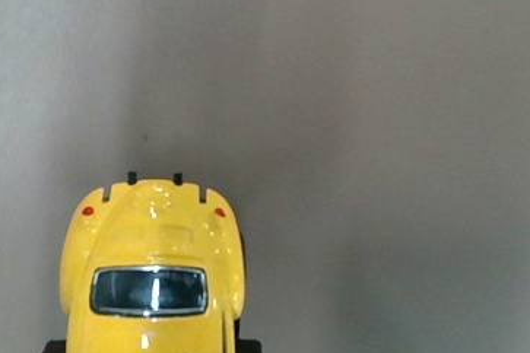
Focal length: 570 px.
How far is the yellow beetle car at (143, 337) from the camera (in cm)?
13.0
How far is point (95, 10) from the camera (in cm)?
25.3
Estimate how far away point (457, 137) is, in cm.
29.3
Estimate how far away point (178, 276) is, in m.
0.124
